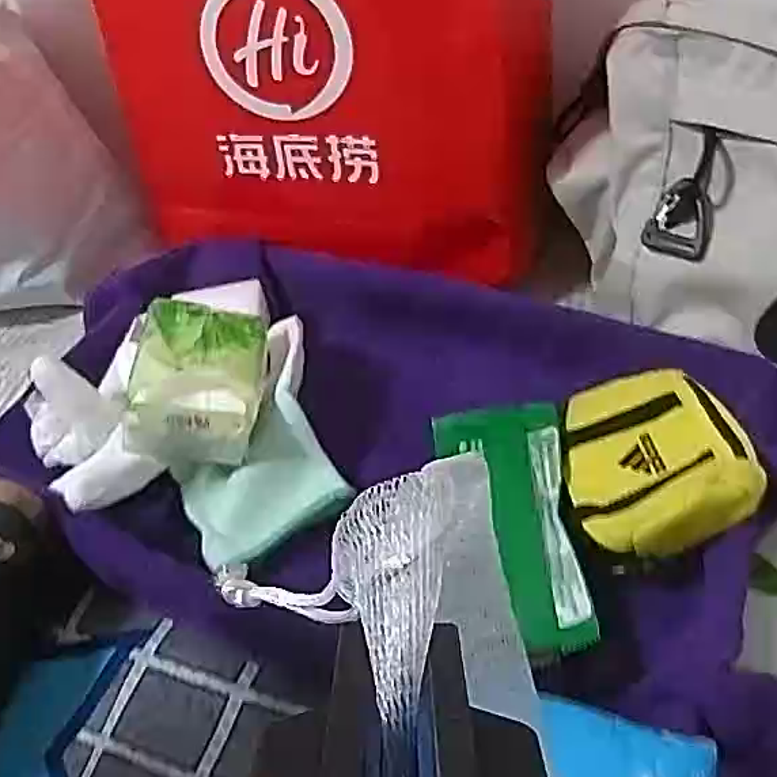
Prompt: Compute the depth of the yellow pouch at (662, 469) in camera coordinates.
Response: About 32.4 cm.

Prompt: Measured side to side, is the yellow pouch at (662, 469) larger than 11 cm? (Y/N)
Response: N.

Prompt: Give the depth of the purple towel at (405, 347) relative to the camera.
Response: About 43.5 cm.

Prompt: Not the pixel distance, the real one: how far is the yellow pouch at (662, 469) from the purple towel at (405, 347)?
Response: About 16.2 cm.

